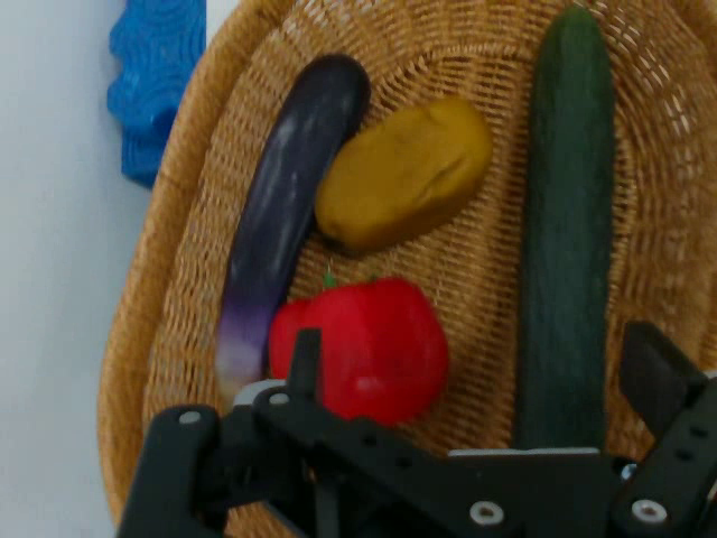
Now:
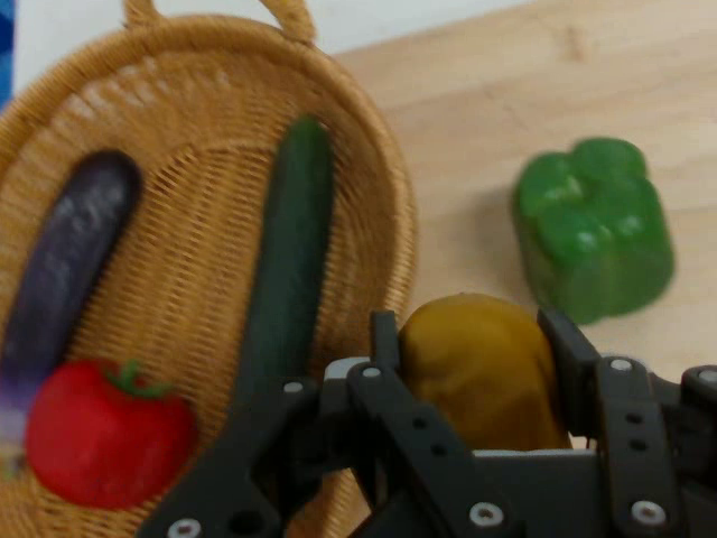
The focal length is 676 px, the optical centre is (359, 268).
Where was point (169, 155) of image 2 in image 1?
[397, 64]
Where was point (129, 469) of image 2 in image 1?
[385, 401]
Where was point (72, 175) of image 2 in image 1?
[300, 83]
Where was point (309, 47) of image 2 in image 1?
out of view
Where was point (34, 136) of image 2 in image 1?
[265, 36]
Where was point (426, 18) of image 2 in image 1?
out of view
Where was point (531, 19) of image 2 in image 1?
out of view
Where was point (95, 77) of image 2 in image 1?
out of view
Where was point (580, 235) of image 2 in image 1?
out of view
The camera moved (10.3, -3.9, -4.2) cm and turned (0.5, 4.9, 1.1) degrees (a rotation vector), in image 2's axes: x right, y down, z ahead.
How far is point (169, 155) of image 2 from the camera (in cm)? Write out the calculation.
In image 1: (397, 64)
Lens distortion: small
Without the rotation = (397, 64) rotated by (-0.5, -4.9, -1.1) degrees = (335, 70)
Parallax in x = 335 − 169 = 166 px
Pixels from centre = 335 − 359 = -24 px
Depth = (focal length × move right − pixels from centre × move ahead) ÷ parallax = (676 × 10.3 − (-24) × (-4.2)) ÷ 166 = (6962.8 − 100.8) ÷ 166 = 6862 ÷ 166 = 41.3 cm
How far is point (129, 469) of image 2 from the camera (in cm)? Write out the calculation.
In image 1: (385, 401)
Lens distortion: small
Without the rotation = (385, 401) rotated by (-0.5, -4.9, -1.1) degrees = (330, 407)
Parallax in x = 330 − 129 = 201 px
Pixels from centre = 330 − 359 = -29 px
Depth = (focal length × move right − pixels from centre × move ahead) ÷ parallax = (676 × 10.3 − (-29) × (-4.2)) ÷ 201 = (6962.8 − 121.8) ÷ 201 = 6841 ÷ 201 = 34.0 cm
